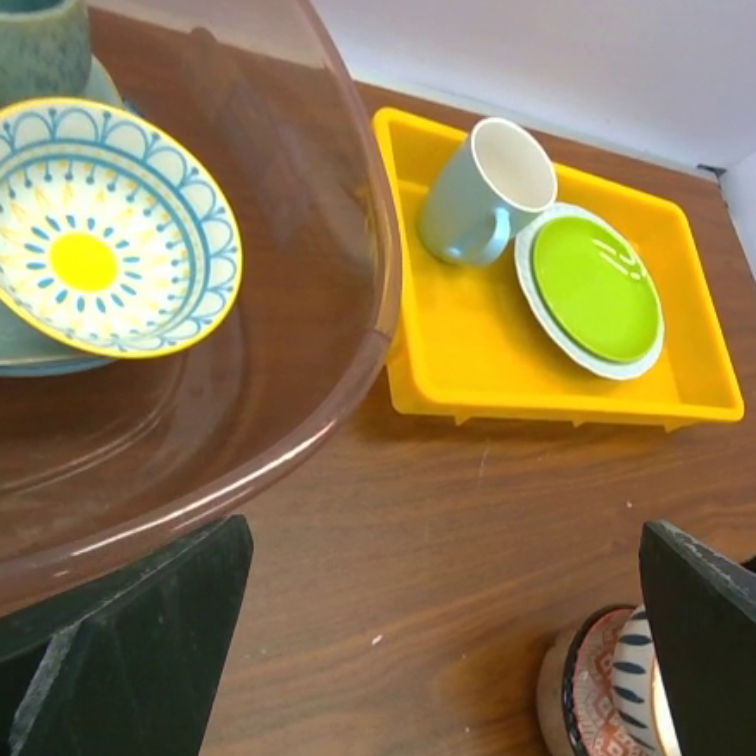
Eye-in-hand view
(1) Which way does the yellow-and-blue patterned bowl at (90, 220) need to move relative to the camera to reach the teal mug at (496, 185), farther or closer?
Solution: Farther
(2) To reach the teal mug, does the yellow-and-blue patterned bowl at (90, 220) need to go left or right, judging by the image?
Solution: Right
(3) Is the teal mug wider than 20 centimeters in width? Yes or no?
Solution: No
